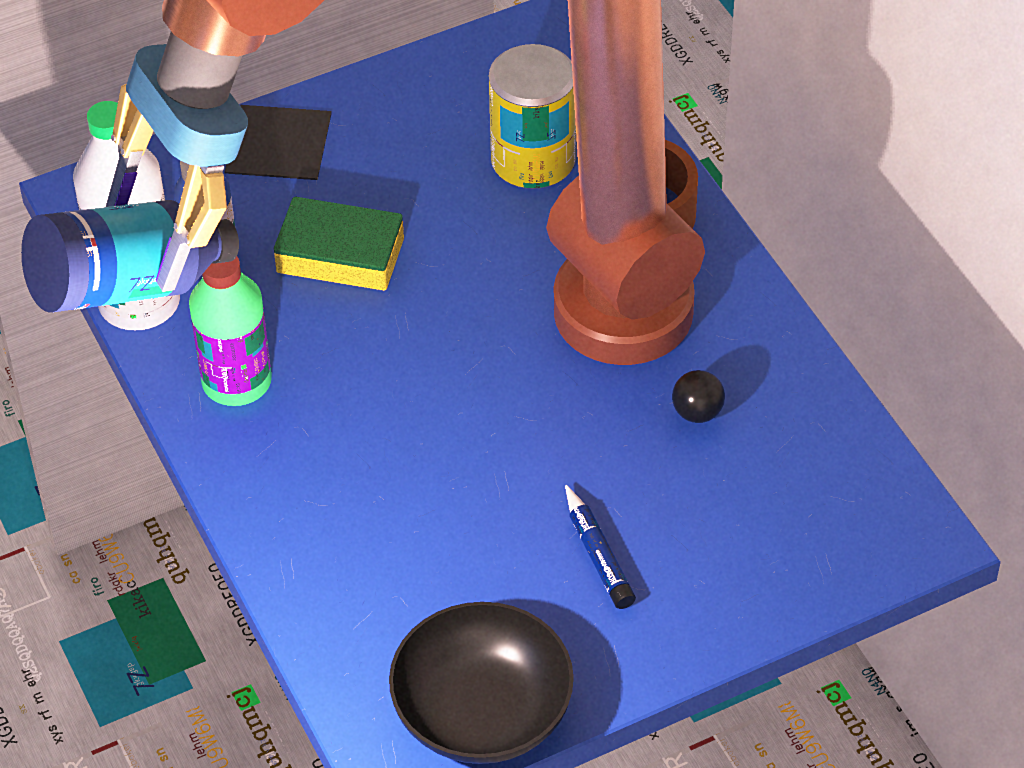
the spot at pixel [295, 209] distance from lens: 7.8 feet
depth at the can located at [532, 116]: 7.8 feet
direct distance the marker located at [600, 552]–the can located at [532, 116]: 1.3 feet
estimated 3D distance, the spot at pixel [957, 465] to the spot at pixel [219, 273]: 2.7 feet
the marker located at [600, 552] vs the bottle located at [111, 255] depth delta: 1.0 feet
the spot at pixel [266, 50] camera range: 9.0 feet
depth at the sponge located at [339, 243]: 7.8 feet
